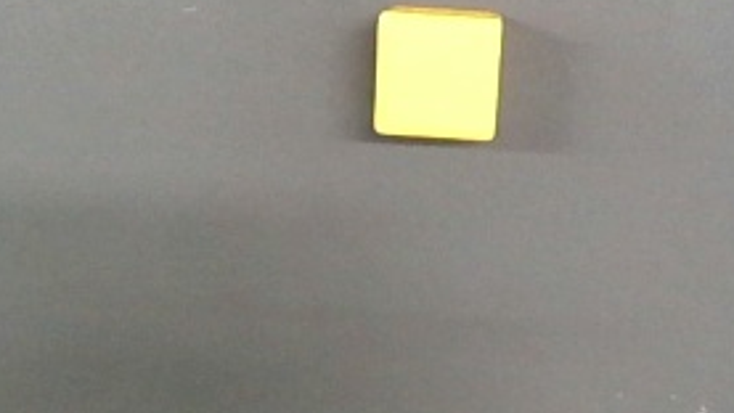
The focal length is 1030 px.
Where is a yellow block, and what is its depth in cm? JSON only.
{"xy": [435, 54], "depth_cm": 42.3}
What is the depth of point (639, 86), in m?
0.470
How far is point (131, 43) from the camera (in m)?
0.470
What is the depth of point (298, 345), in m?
0.502
